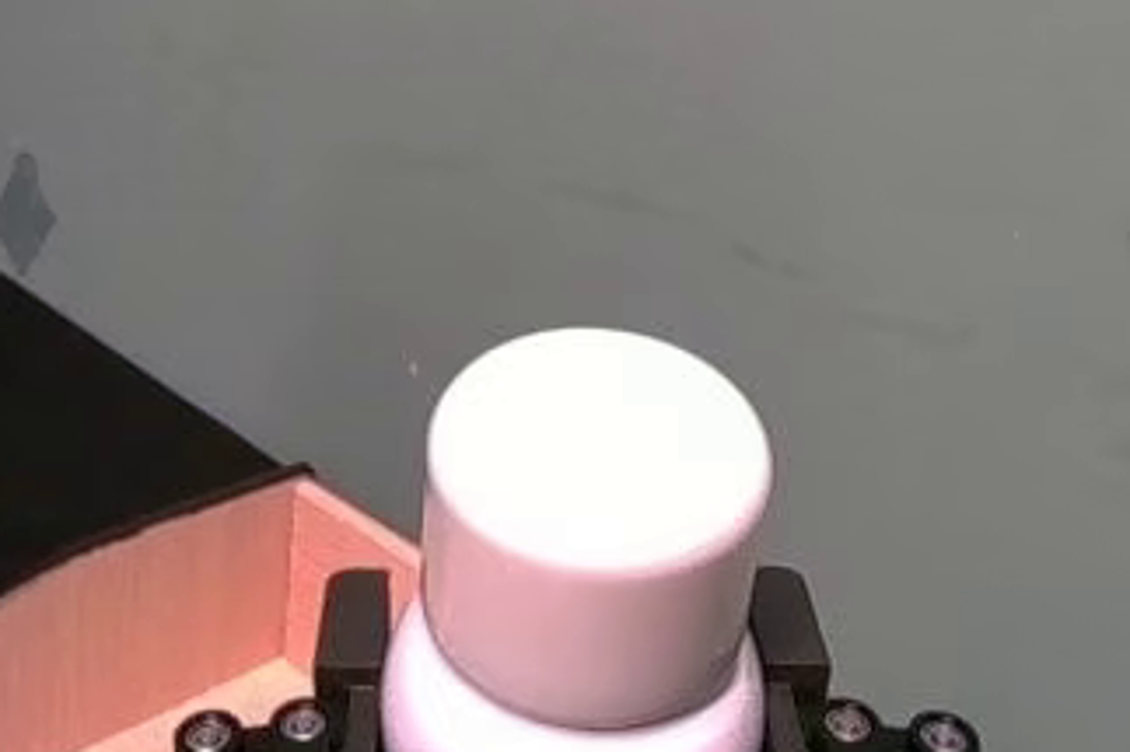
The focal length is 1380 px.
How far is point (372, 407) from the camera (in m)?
0.61
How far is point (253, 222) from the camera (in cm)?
65.1
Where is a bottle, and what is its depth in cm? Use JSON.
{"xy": [568, 697], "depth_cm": 12.9}
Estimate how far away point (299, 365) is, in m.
0.64
